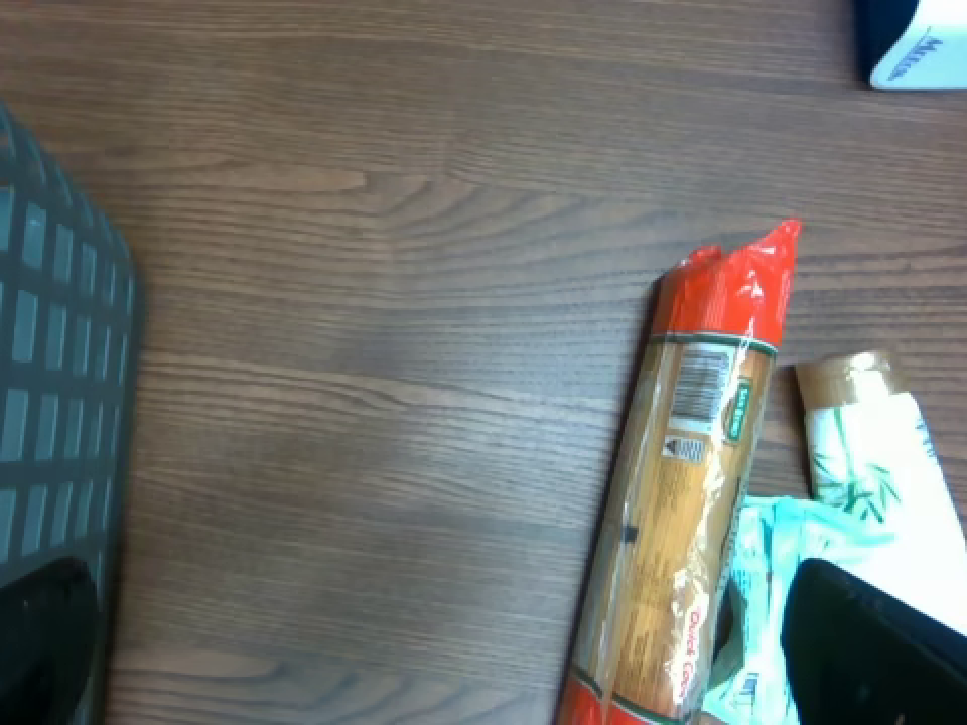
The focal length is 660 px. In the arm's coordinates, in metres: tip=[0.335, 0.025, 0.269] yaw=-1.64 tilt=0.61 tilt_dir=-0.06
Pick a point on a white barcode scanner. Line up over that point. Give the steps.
White barcode scanner: at (935, 43)
Spot straight below the gripper: (427, 500)
Offset right in the image: about 0.274 m
Offset up in the image: about 0.251 m
Image right, in the arm's axes = (cos(yaw), sin(yaw)) = (cos(-1.64), sin(-1.64)) = (-0.069, -0.998)
Image up, in the arm's axes = (-sin(yaw), cos(yaw)) = (0.998, -0.069)
Move = offset right * image right + offset up * image up = 0.274 * (-0.069, -0.998) + 0.251 * (0.998, -0.069) = (0.232, -0.291) m
Target = tip + move = (0.335, 0.025) + (0.232, -0.291) = (0.567, -0.266) m
Length of the move = sqrt(0.232^2 + (-0.291)^2) = 0.372 m
Already lined up (within 0.02 m)? 0.372 >= 0.02, so no
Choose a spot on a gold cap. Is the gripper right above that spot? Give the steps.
Gold cap: at (845, 379)
Spot straight below the gripper: (427, 500)
Offset right in the image: about 0.218 m
Offset up in the image: about 0.066 m
Image right, in the arm's axes = (cos(yaw), sin(yaw)) = (cos(-1.64), sin(-1.64)) = (-0.069, -0.998)
Image up, in the arm's axes = (-sin(yaw), cos(yaw)) = (0.998, -0.069)
Move = offset right * image right + offset up * image up = 0.218 * (-0.069, -0.998) + 0.066 * (0.998, -0.069) = (0.051, -0.222) m
Target = tip + move = (0.335, 0.025) + (0.051, -0.222) = (0.386, -0.197) m
Length of the move = sqrt(0.051^2 + (-0.222)^2) = 0.228 m
Lined up (within 0.02 m)? 0.228 >= 0.02, so no
